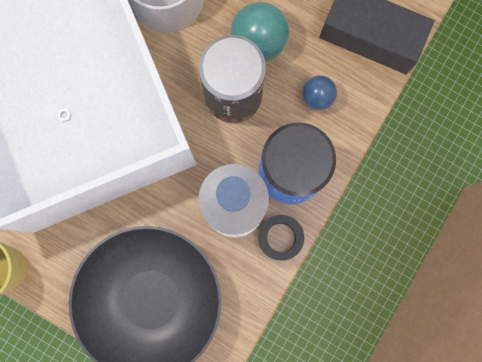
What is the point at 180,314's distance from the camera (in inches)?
29.41

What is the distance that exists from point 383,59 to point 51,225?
0.422 meters

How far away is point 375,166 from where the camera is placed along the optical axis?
172.2 cm

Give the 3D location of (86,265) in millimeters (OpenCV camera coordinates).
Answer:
(-165, 90, 720)

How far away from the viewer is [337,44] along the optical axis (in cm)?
77.9

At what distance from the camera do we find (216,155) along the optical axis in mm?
771

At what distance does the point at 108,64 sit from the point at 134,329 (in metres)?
0.303

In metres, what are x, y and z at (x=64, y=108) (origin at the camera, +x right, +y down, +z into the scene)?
(-0.204, -0.084, 0.774)

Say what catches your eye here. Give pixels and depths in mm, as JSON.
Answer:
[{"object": "ball", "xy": [319, 93], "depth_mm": 739}, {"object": "box", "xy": [378, 32], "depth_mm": 735}]

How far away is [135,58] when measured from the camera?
780 millimetres

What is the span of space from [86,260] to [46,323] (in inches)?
41.41

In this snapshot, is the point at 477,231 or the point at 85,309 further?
the point at 477,231

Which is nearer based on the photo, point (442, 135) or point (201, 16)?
point (201, 16)

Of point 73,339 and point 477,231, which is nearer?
point 477,231

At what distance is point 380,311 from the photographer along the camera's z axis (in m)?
1.682

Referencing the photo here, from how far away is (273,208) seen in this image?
2.509 ft

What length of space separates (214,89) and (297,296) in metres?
1.111

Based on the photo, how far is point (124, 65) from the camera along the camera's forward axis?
77.9 cm
